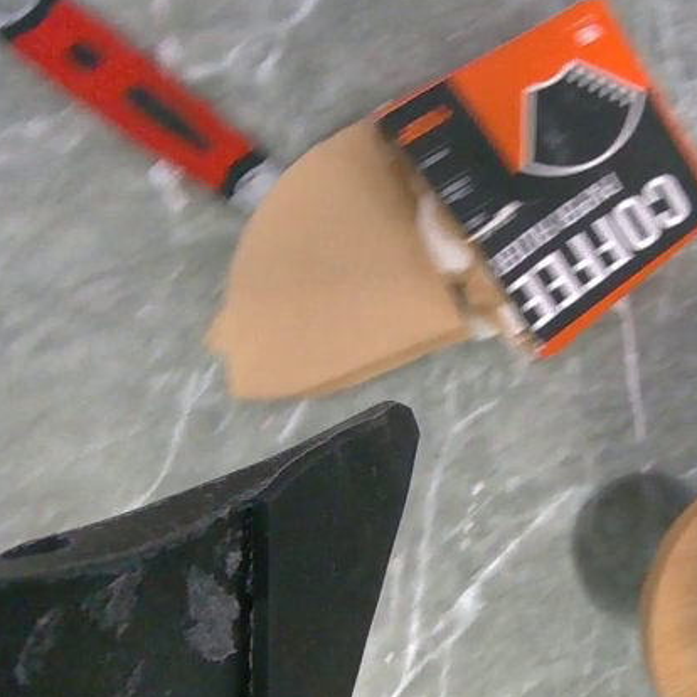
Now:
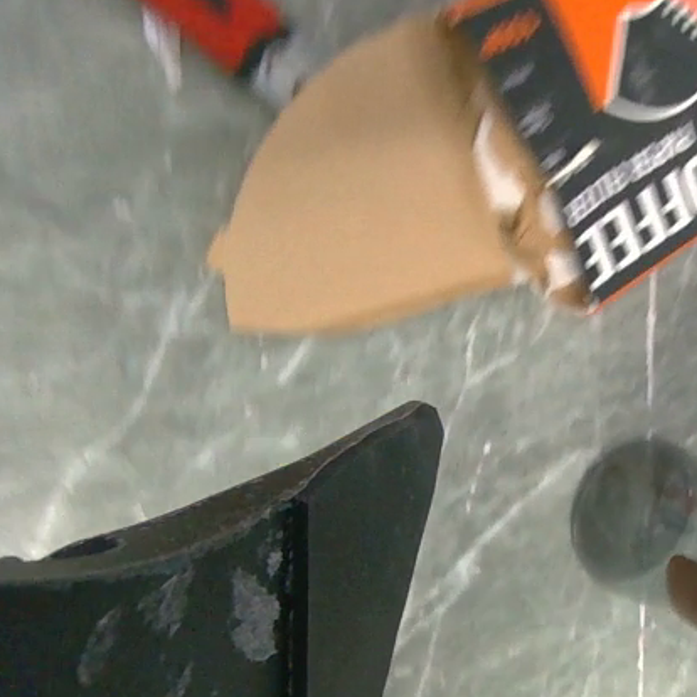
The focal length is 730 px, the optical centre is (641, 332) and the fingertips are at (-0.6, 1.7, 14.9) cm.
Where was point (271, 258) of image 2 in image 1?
[262, 335]
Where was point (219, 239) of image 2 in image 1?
[218, 324]
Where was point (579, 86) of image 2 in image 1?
[495, 157]
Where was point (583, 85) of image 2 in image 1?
[498, 155]
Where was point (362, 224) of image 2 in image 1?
[331, 299]
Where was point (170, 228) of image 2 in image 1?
[186, 322]
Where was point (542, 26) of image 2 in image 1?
[455, 112]
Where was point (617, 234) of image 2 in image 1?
[553, 279]
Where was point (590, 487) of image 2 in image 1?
[587, 522]
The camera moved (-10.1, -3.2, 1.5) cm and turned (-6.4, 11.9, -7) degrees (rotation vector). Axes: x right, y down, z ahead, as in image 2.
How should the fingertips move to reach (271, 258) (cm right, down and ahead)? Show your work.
In image 1: (262, 335)
Lens distortion: small
With the camera's turn undone = (262, 335) rotated by (6.4, -11.9, 7) degrees = (46, 183)
Disparity in x = 46 - 271 = -225 px
Pixels from centre = 46 - 641 = -595 px
Depth = (focal length * move right - pixels from centre * move ahead) / disparity = (730 * (-10.1) - (-595) * 1.5) / (-225) = (-7373 - (-892.5)) / (-225) = -6480.5 / (-225) = 28.8 cm
Right of the camera = (x - centre x) * depth / focal length = (271 - 641) * 28.8 / 730 = -14.6 cm
Down from the camera = (y - centre y) * depth / focal length = (258 - 332) * 28.8 / 730 = -2.9 cm
From the fingertips = (right, down, depth) - fingertips = (-14.6, -2.9, 28.8) - (-0.6, 1.7, 14.9) = (-14.0, -4.6, 13.9) cm
Between the fingers? no
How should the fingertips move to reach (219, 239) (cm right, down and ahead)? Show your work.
In image 1: (218, 324)
Lens distortion: small
With the camera's turn undone = (218, 324) rotated by (6.4, -11.9, 7) degrees = (-13, 162)
Disparity in x = -13 - 219 = -232 px
Pixels from centre = -13 - 641 = -654 px
Depth = (focal length * move right - pixels from centre * move ahead) / disparity = (730 * (-10.1) - (-654) * 1.5) / (-232) = (-7373 - (-981)) / (-232) = -6392 / (-232) = 27.6 cm
Right of the camera: about -16.2 cm
Down from the camera: about -3.5 cm
From the fingertips = (right, down, depth) - fingertips = (-16.2, -3.5, 27.6) - (-0.6, 1.7, 14.9) = (-15.6, -5.2, 12.7) cm
Between the fingers? no
